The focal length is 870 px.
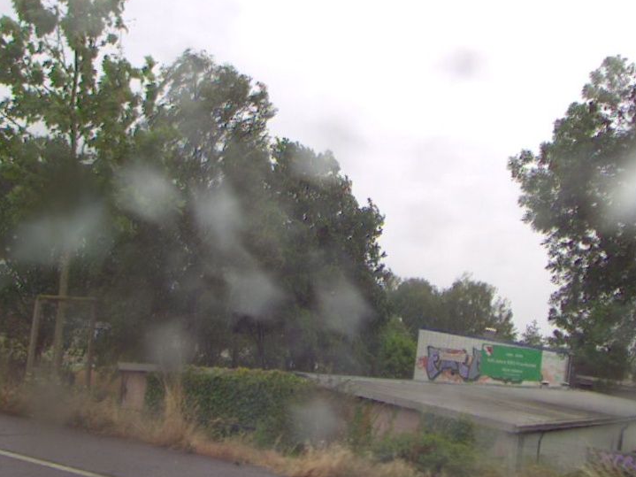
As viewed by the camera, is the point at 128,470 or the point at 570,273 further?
the point at 570,273

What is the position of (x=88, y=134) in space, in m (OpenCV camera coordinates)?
(-3.28, -1.40, 12.52)

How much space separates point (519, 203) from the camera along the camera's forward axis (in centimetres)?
3340

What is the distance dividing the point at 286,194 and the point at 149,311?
21.7 metres

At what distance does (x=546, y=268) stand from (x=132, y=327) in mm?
19872

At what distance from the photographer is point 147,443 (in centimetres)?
995

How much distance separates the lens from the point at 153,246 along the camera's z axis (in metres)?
45.0

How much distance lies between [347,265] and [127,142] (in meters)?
49.8

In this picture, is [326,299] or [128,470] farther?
[326,299]

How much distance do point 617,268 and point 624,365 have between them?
328 cm

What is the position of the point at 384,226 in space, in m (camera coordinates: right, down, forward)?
(4.54, -0.72, 61.49)

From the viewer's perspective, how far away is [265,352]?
51.0m

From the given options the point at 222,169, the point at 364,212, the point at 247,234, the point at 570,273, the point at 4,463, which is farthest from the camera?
the point at 364,212

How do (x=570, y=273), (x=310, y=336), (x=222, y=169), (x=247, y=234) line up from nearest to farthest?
(x=570, y=273), (x=222, y=169), (x=247, y=234), (x=310, y=336)

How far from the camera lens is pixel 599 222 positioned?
3004 cm

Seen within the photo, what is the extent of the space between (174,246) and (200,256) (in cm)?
175

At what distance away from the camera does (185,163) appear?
4231cm

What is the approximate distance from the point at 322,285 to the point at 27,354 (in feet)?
138

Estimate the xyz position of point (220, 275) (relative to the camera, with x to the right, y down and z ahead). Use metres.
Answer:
(-4.72, 1.74, 41.82)

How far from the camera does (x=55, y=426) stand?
10.5 m

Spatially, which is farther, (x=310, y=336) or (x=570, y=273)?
(x=310, y=336)

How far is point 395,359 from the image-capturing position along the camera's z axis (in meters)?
61.5

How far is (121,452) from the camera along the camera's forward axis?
9175mm
